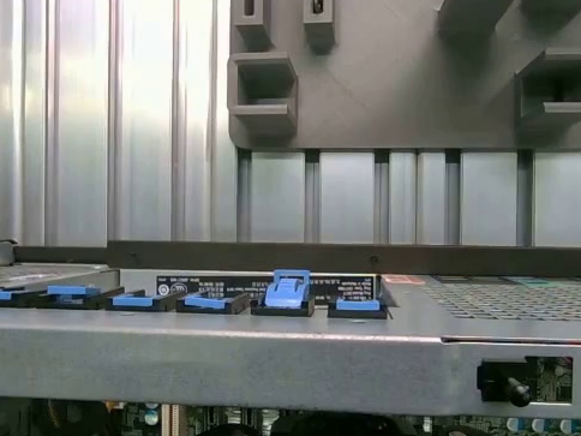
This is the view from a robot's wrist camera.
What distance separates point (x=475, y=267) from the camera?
approximately 244 millimeters
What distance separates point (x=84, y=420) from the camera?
approximately 213 millimeters
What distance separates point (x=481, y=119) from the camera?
approximately 260 millimeters
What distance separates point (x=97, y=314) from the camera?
approximately 123 millimeters
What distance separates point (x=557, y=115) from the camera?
approximately 224 millimeters
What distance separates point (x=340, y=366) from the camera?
approximately 100 millimeters
